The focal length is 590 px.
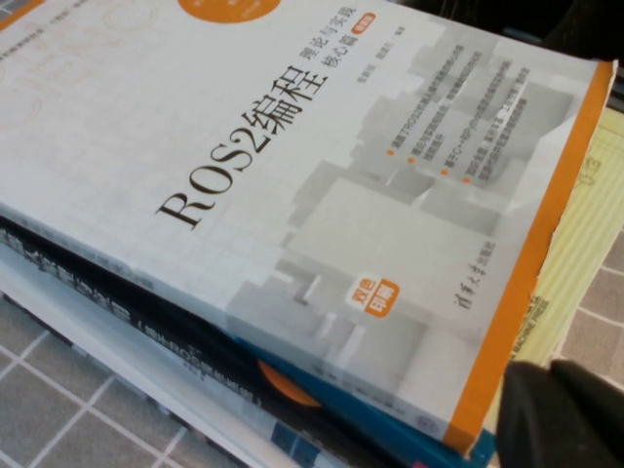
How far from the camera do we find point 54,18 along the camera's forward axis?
286mm

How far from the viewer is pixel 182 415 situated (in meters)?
0.285

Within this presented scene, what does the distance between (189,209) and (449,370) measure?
0.106 m

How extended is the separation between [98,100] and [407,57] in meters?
0.137

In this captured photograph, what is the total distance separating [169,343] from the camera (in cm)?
22.8

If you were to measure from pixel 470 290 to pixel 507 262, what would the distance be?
1.8 centimetres

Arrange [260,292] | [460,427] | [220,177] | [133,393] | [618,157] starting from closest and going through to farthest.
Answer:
1. [460,427]
2. [260,292]
3. [220,177]
4. [618,157]
5. [133,393]

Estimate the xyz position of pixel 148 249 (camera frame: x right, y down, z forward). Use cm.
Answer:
(-5.5, 0.1, 20.4)

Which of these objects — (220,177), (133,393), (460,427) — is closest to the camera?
(460,427)

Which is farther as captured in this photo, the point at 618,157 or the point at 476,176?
the point at 618,157

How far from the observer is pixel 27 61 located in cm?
26.5

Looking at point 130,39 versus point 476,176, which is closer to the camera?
point 476,176

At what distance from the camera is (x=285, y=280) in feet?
0.642

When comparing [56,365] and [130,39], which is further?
[56,365]

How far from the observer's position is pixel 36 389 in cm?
31.1

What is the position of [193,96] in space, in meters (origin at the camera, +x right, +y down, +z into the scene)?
(-0.049, -0.064, 0.252)

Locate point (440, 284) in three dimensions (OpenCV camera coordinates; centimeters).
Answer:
(4.3, 1.2, 19.5)

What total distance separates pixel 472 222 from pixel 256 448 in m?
0.139

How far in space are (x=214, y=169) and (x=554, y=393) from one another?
158mm

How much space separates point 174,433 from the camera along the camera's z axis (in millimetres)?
301

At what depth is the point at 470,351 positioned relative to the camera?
18.0cm

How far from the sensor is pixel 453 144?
0.238 meters

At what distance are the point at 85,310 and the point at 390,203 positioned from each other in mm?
158
